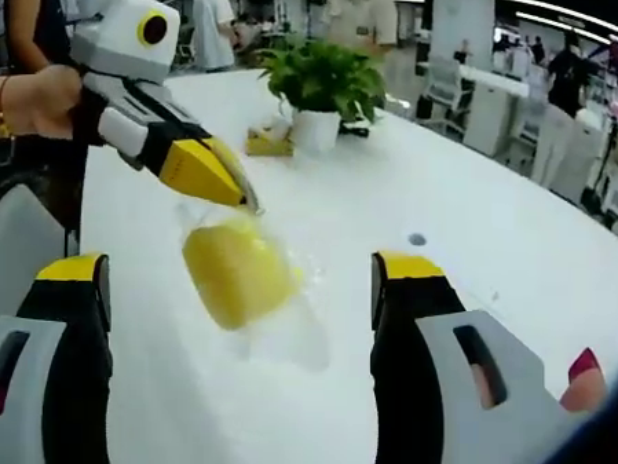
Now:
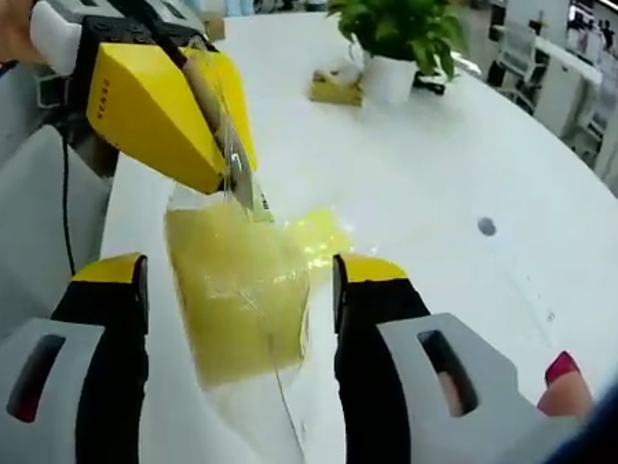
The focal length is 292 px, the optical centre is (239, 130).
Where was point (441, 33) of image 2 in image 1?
[360, 85]
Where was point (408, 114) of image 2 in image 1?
[336, 158]
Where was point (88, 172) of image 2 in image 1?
[57, 225]
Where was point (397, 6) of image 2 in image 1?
[319, 66]
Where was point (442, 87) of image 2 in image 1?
[366, 130]
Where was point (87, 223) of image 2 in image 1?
hidden
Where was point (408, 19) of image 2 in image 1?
[330, 77]
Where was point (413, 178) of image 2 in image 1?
[345, 210]
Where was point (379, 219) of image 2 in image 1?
[319, 247]
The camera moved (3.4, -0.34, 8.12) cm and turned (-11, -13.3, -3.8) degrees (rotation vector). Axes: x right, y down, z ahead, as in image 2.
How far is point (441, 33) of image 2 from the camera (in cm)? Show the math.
In image 1: (360, 85)
Lens distortion: too large to triangulate
Depth ≈ 52.9 cm
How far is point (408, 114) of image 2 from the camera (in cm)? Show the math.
In image 1: (336, 158)
Lens distortion: too large to triangulate
Depth ≈ 63.9 cm
